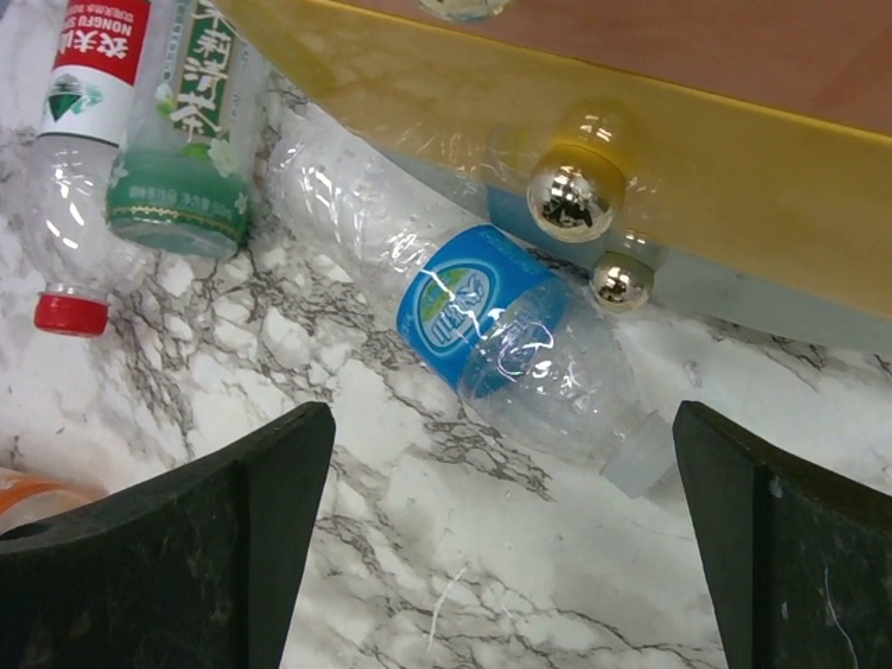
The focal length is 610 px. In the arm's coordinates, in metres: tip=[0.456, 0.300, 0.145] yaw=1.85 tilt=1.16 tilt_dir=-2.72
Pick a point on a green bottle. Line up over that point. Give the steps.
Green bottle: pixel (180, 184)
Where the gripper would land: (576, 442)
Error right in the picture ≈ -0.190 m
Error up in the picture ≈ 0.129 m
Picture right, in the arm's axes = (cos(yaw), sin(yaw)) = (cos(1.85), sin(1.85)) = (-0.276, 0.961)
Picture up, in the arm's axes = (-sin(yaw), cos(yaw)) = (-0.961, -0.276)
Move = error right * picture right + error up * picture up = -0.190 * (-0.276, 0.961) + 0.129 * (-0.961, -0.276) = (-0.072, -0.218) m
Target = tip + move = (0.456, 0.300) + (-0.072, -0.218) = (0.384, 0.082) m
Length of the move = sqrt((-0.072)^2 + (-0.218)^2) = 0.230 m
Lined up before moving (within 0.02 m)? 0.230 >= 0.02, so no
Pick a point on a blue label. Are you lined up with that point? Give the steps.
Blue label: pixel (480, 272)
Where the gripper would land: (576, 442)
Error right in the picture ≈ -0.031 m
Error up in the picture ≈ 0.064 m
Picture right, in the arm's axes = (cos(yaw), sin(yaw)) = (cos(1.85), sin(1.85)) = (-0.276, 0.961)
Picture up, in the arm's axes = (-sin(yaw), cos(yaw)) = (-0.961, -0.276)
Move = error right * picture right + error up * picture up = -0.031 * (-0.276, 0.961) + 0.064 * (-0.961, -0.276) = (-0.053, -0.047) m
Target = tip + move = (0.456, 0.300) + (-0.053, -0.047) = (0.403, 0.253) m
Length of the move = sqrt((-0.053)^2 + (-0.047)^2) = 0.071 m
Lined up (within 0.02 m)? 0.071 >= 0.02, so no
